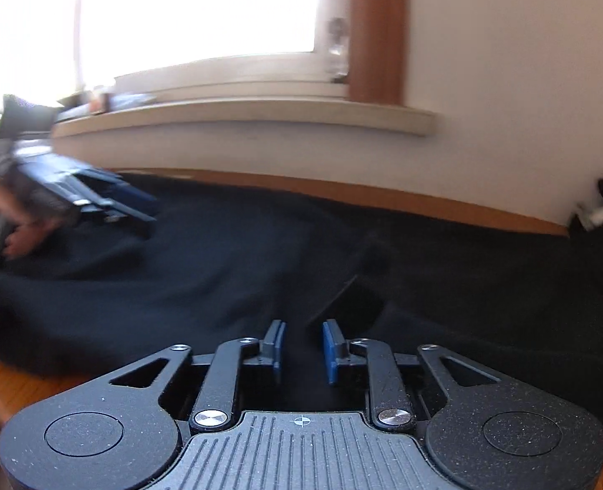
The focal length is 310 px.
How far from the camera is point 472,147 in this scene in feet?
1.191

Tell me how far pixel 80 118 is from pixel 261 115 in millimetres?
398

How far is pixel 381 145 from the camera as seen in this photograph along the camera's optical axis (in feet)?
1.312

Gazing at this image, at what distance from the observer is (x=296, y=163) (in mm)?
444

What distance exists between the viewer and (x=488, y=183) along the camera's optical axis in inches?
14.82

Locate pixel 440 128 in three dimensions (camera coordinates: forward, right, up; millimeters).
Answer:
(365, 185, 158)

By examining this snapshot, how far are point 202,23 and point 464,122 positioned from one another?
1.627ft

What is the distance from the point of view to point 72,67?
550 millimetres

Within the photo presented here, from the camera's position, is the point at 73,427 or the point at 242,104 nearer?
the point at 73,427

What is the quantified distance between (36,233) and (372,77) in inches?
16.74

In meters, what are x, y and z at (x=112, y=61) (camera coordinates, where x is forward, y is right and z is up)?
(0.532, -0.438, 0.435)

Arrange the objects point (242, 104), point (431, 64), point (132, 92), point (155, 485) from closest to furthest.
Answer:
point (155, 485)
point (431, 64)
point (242, 104)
point (132, 92)

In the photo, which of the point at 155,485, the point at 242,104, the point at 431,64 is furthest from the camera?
the point at 242,104

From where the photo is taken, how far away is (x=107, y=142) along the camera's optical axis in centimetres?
50.9

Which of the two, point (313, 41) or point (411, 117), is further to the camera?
point (313, 41)

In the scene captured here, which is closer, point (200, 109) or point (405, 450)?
point (405, 450)

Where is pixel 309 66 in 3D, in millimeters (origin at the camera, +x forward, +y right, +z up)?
(456, 12, 297)

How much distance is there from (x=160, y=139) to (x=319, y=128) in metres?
0.280

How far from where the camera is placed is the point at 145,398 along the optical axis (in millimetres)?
56

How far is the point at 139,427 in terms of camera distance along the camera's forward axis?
0.153 feet

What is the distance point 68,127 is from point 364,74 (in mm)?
615

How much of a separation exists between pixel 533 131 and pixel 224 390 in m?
0.467

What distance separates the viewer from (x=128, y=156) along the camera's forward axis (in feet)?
1.684
